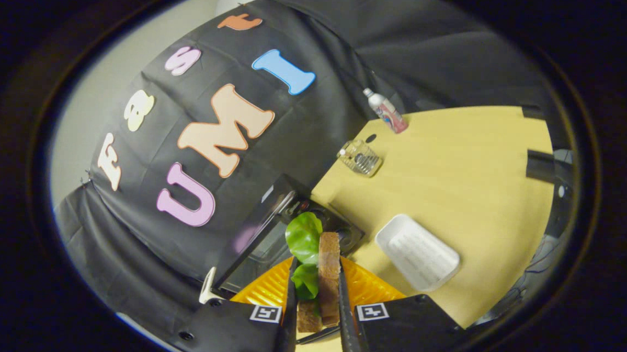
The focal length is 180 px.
What's farther from the viewpoint: point (443, 149) or point (253, 133)?

point (253, 133)

Tell me the distance from the camera to point (342, 98).

77.3 cm

Where along the depth axis is point (426, 198), counting from the camera?

30.8 cm

I want to know how far point (253, 133) is from point (443, 149).

69.2 cm

I'd like the distance from the camera to point (177, 139).

62.5 cm

i need the depth for point (222, 208)

74.7 cm

